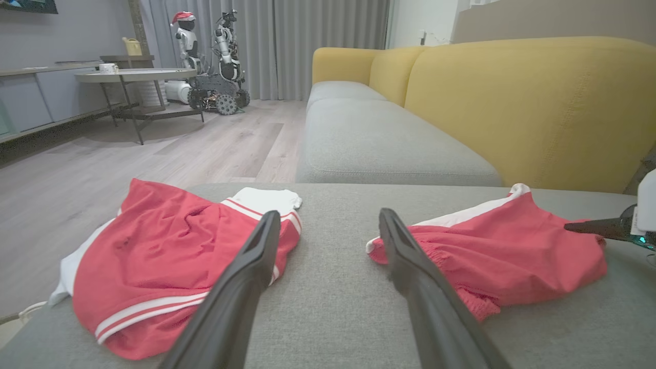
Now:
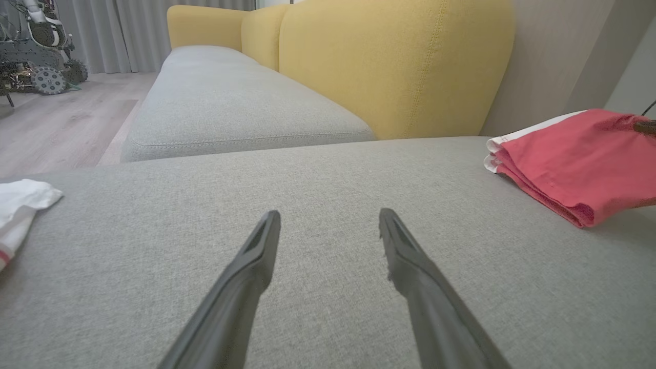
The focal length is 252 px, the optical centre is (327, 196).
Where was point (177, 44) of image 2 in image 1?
[318, 80]
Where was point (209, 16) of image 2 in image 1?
[346, 55]
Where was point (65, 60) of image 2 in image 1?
[237, 90]
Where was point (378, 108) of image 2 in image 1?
[508, 154]
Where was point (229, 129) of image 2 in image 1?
[376, 164]
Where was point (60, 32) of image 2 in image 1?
[238, 69]
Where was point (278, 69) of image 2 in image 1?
[403, 105]
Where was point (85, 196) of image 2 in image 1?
[314, 204]
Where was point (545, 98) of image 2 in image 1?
out of view
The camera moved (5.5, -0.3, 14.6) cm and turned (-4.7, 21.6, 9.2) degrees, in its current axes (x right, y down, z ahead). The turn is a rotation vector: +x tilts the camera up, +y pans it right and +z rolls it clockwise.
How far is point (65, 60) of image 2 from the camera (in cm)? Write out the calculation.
In image 1: (237, 90)
Lens distortion: too large to triangulate
Depth ≈ 194.7 cm
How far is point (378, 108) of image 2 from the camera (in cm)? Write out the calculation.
In image 1: (508, 154)
Lens distortion: small
Corrected for the turn = (508, 154) rotated by (4.7, -21.6, -9.2) degrees = (384, 123)
Parallax in y = 123 - 108 = 15 px
Pixels from centre = 123 - 196 = -73 px
Depth = (focal length × move down - pixels from centre × move ahead) / parallax = (252 × (-0.3) - (-73) × 14.6) / 15 = (-75.6 - (-1065.8)) / 15 = 990.2 / 15 = 66.0 cm
